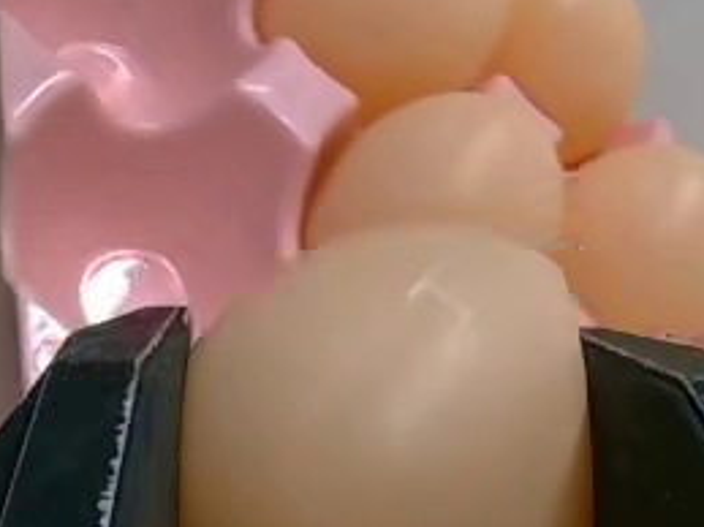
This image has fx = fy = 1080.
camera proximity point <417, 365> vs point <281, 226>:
point <417, 365>
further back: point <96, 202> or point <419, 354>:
point <96, 202>
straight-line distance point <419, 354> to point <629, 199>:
0.105 metres
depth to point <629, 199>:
0.181 metres
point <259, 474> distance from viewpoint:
0.084 metres
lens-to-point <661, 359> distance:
0.086 metres
